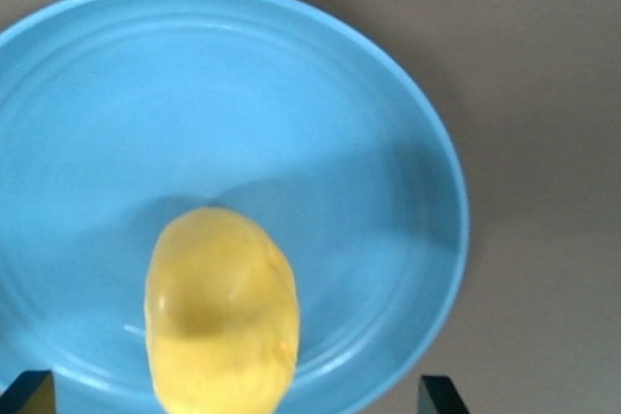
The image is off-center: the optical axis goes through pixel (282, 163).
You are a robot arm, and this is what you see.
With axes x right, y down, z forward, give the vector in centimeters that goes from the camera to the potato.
(-1.9, 5.0, 19.7)
